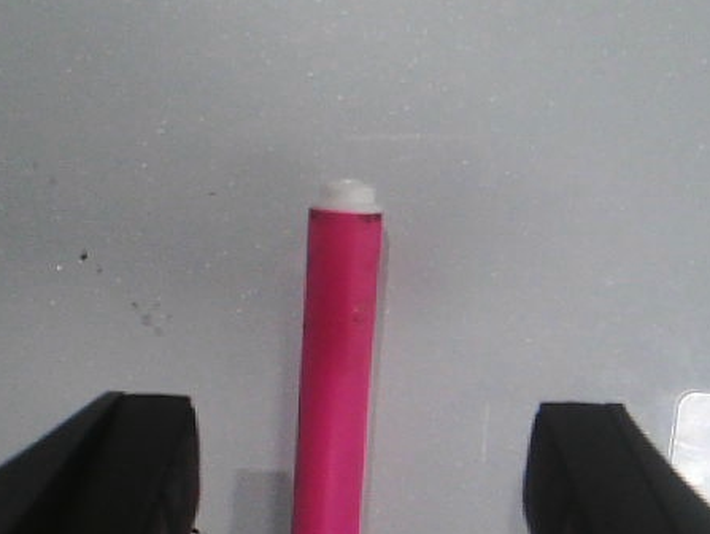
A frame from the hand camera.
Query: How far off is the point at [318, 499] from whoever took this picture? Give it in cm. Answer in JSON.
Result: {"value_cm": 16.6}
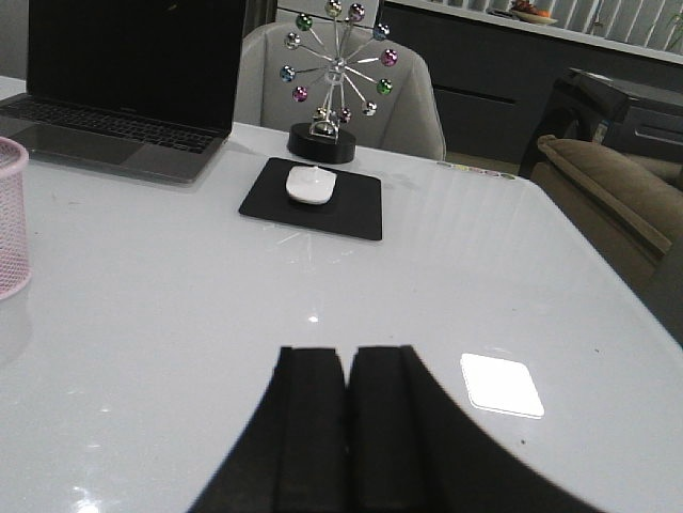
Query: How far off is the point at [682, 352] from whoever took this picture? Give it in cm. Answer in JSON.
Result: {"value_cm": 50.0}
